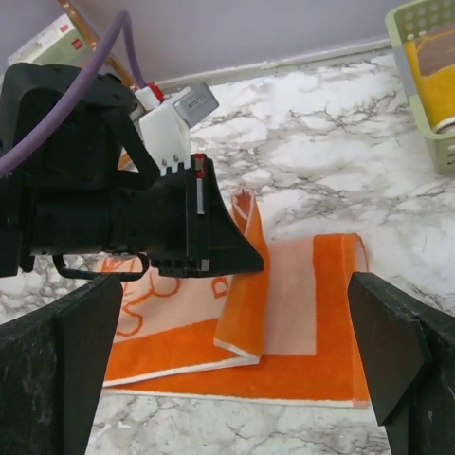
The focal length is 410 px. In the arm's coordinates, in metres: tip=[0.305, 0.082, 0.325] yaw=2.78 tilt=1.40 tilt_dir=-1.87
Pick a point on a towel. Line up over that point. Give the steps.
Towel: at (445, 52)
Going straight down, the gripper lands at: (363, 392)
Gap right in the image ≈ 0.149 m
Gap up in the image ≈ 0.332 m
Image right, in the arm's axes = (cos(yaw), sin(yaw)) = (cos(2.78), sin(2.78)) = (-0.935, 0.354)
Image up, in the arm's axes = (-sin(yaw), cos(yaw)) = (-0.354, -0.935)
Move = gap right × image right + gap up × image up = 0.149 × (-0.935, 0.354) + 0.332 × (-0.354, -0.935) = (-0.257, -0.258) m
Target = tip + move = (0.305, 0.082) + (-0.257, -0.258) = (0.048, -0.176) m
Length of the move = √((-0.257)² + (-0.258)²) = 0.364 m
Lined up already (within 0.02 m)? 0.364 ≥ 0.02, so no
